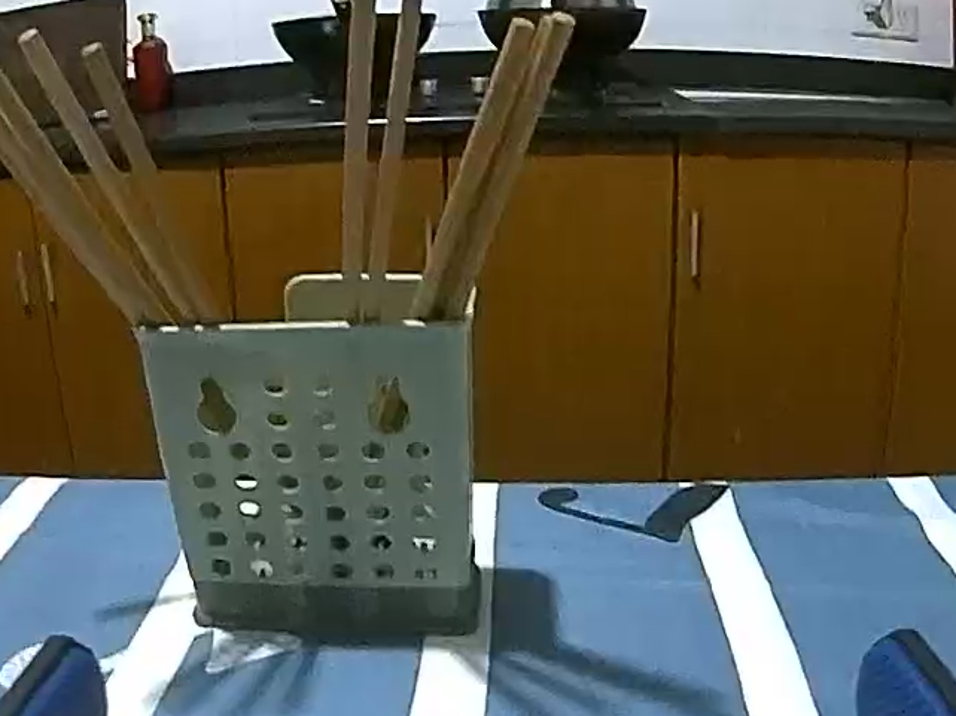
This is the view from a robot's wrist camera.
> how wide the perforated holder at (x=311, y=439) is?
Approx. 13.1 cm
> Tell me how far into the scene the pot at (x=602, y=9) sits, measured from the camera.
Approx. 156.8 cm
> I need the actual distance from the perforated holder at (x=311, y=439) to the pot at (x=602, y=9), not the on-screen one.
Approx. 143.0 cm
